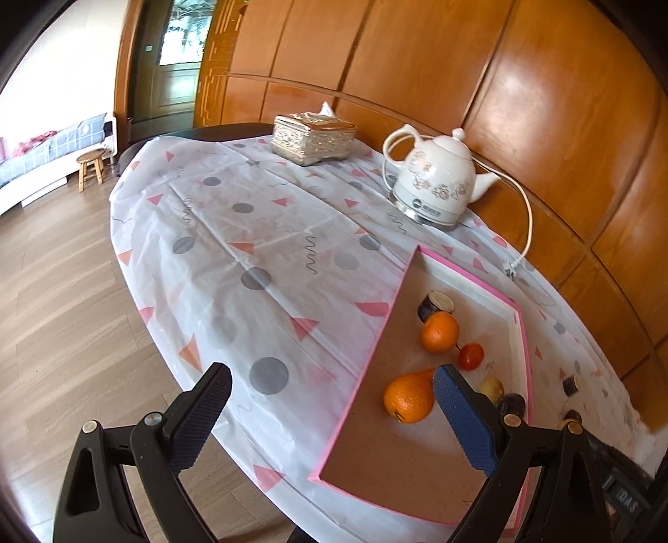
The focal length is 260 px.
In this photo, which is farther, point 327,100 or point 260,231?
point 327,100

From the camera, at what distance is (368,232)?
36.6 centimetres

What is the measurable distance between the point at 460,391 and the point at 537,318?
406 mm

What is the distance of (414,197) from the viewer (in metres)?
0.435

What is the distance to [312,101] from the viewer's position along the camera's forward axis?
2.179ft

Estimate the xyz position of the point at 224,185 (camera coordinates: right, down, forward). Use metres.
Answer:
(-0.175, -0.171, 0.366)

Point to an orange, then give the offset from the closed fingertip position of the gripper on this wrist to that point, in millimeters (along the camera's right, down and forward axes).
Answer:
(408, 398), offset (54, 41, 34)

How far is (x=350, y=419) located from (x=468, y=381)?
0.138 meters

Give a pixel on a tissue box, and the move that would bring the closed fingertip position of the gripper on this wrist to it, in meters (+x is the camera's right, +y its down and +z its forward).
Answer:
(312, 139), offset (-0.040, -0.348, 0.332)

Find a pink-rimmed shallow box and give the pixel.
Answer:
(382, 341)

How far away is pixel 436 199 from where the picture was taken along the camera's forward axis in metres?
0.412

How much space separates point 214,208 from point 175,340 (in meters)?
0.196

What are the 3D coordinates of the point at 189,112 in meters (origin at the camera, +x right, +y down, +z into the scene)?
(-2.057, -2.583, 2.616)

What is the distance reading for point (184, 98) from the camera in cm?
253.5

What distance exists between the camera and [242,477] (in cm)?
53.0

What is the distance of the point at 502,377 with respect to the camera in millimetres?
243

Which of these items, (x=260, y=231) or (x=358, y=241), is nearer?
(x=260, y=231)

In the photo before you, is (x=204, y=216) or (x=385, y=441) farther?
(x=204, y=216)

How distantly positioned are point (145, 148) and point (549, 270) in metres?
0.879

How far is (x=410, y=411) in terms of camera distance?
0.162m
